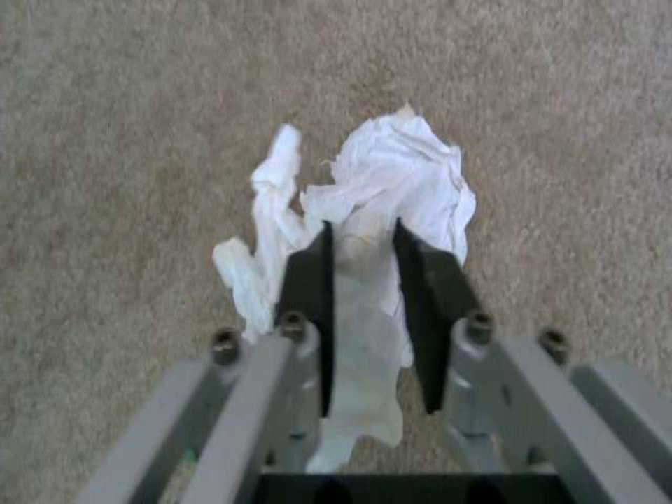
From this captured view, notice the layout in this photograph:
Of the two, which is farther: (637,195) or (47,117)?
(47,117)

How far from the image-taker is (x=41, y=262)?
0.160m

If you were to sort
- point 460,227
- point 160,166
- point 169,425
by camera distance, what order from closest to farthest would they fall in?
point 169,425 < point 460,227 < point 160,166

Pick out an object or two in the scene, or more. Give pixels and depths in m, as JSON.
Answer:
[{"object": "crumpled white tissue", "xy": [391, 176], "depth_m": 0.137}]

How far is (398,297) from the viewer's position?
130 millimetres

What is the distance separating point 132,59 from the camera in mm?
178

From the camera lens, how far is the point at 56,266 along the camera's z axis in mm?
159

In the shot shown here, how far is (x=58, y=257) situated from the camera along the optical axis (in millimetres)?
160

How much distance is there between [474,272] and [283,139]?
9.7 centimetres

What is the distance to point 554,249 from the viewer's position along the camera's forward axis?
144 millimetres

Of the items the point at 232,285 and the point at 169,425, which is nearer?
the point at 169,425

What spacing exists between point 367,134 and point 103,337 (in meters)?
0.134

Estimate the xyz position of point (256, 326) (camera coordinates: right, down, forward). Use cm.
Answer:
(-3.1, 2.1, 13.2)

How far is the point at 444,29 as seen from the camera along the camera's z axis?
168mm

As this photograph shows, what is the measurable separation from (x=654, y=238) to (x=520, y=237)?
0.054 metres

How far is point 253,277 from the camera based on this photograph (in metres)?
0.140

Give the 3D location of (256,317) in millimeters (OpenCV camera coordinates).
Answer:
(-31, 19, 133)

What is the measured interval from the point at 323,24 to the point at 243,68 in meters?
0.044
